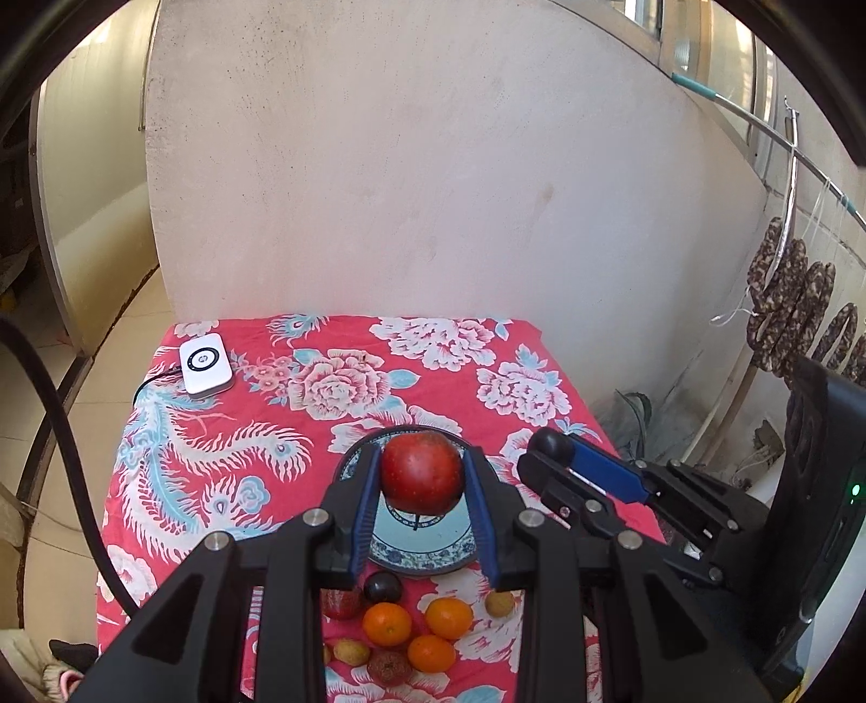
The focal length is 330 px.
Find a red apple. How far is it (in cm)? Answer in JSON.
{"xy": [422, 473], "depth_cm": 10.4}
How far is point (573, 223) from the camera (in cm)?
42.9
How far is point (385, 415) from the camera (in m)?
0.340
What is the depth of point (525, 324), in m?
0.530
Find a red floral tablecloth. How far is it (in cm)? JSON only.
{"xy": [227, 432], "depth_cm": 28.5}
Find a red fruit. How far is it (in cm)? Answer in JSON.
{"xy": [340, 602], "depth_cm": 17.9}
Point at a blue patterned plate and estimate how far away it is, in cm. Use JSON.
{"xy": [422, 546], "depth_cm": 24.0}
